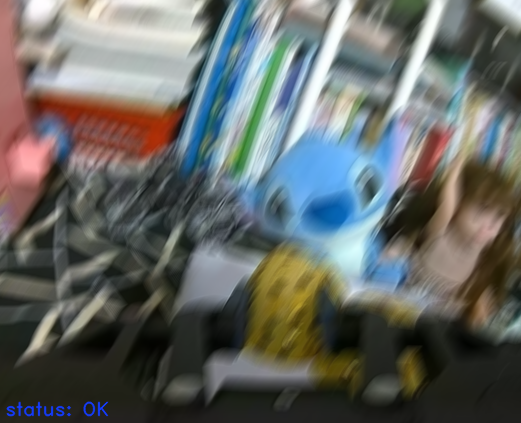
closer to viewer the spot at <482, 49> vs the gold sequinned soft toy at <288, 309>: The gold sequinned soft toy at <288, 309>
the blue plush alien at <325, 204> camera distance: 13 in
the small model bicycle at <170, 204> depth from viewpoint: 16 in
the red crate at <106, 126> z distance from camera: 15 in
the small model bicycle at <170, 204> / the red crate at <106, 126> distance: 5 in
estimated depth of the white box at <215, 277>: 14 in
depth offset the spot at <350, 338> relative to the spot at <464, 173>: -11 in
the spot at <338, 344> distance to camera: 4 in
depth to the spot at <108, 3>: 13 in
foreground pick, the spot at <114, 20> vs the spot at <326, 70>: The spot at <114, 20>
